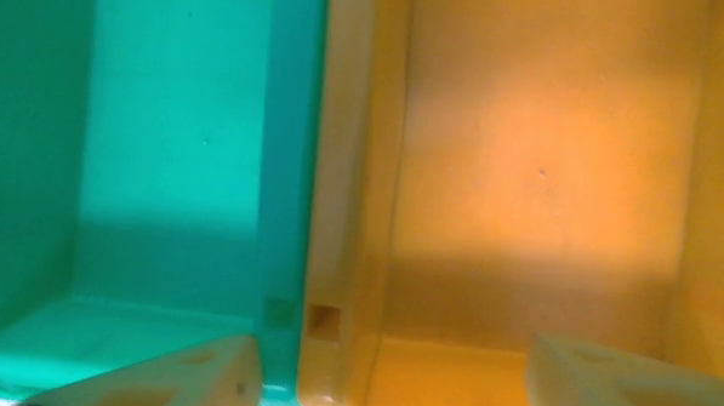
Prompt: you're the gripper. is the green bin at pixel (178, 126) less than 60 mm from your fingertips?
A) Yes
B) No
Response: B

Prompt: you're the gripper. is the empty orange bin at pixel (542, 126) less than 130 mm from your fingertips?
A) No
B) Yes
Response: B

